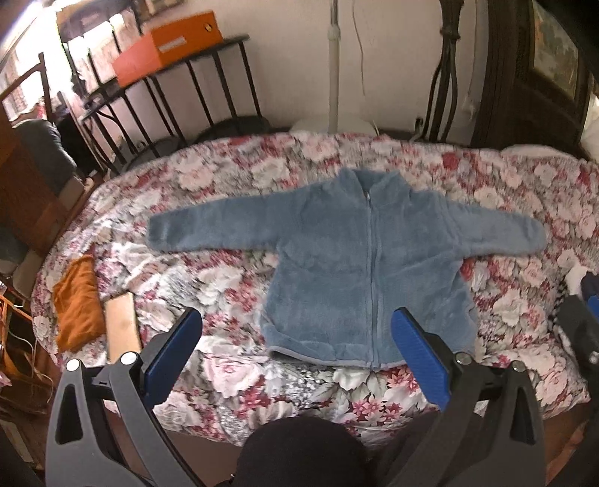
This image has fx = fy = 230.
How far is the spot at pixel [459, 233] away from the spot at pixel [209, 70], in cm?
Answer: about 105.4 cm
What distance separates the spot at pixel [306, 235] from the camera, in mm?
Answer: about 434 mm
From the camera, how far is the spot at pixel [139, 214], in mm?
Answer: about 465 mm
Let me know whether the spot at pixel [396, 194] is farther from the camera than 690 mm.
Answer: no
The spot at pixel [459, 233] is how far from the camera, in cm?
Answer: about 39.0 cm
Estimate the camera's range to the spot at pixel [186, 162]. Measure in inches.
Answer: about 22.2 in
